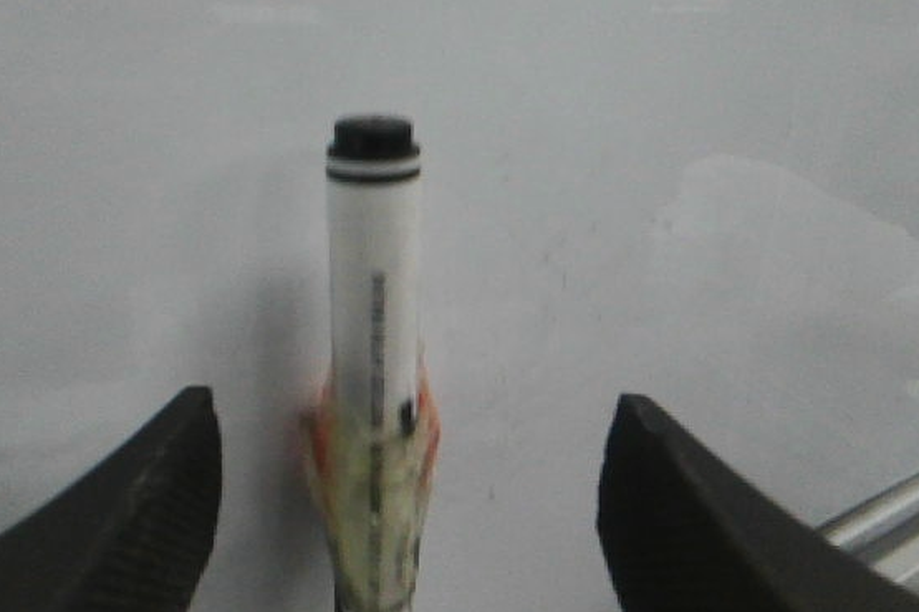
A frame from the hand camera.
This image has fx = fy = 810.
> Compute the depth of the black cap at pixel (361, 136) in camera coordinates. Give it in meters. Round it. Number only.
0.13
